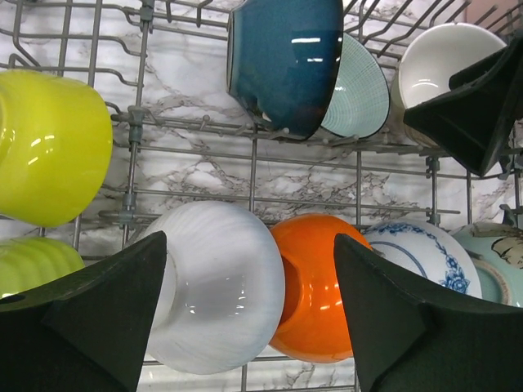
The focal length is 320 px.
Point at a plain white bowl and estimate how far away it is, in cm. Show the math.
Location: (221, 306)
Opposite edges: (206, 201), (220, 372)
Apparent size = √((220 - 206)² + (372 - 201)²) = 172 px
Real size ≈ 10.6 cm
Distance = focal length × real size / apparent size = 320 × 10.6 / 172 = 19.7 cm
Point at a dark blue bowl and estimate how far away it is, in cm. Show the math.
Location: (283, 49)
Opposite edges: (227, 69), (337, 69)
Apparent size = 337 - 227 = 110 px
Real size ≈ 7.8 cm
Distance = focal length × real size / apparent size = 320 × 7.8 / 110 = 22.7 cm
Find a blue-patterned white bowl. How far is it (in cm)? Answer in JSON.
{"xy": [414, 245], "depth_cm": 24.0}
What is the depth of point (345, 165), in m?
0.361
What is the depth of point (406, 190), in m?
0.377
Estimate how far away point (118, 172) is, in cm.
31.2
